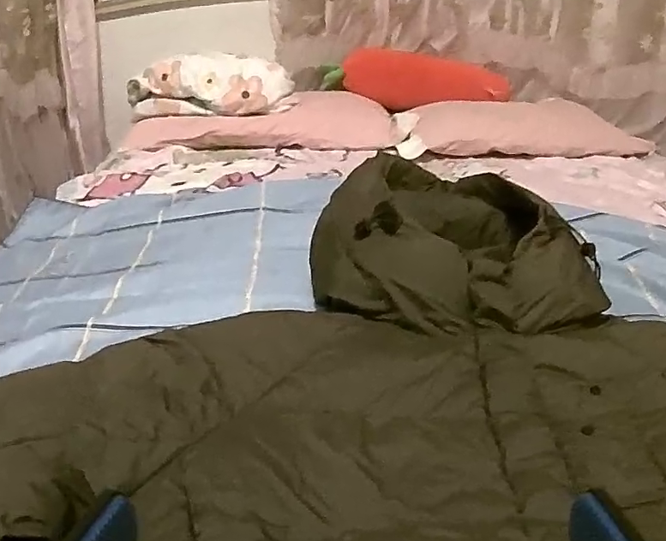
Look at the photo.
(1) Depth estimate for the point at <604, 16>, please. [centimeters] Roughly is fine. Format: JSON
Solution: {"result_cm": 143}
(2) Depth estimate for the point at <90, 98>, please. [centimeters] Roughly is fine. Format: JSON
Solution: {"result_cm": 152}
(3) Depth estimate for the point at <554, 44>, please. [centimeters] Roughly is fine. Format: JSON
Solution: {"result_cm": 149}
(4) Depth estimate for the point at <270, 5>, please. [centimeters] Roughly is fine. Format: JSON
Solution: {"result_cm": 145}
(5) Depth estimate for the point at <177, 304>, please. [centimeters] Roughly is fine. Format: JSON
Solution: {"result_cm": 54}
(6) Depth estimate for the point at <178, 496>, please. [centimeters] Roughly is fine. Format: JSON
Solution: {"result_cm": 28}
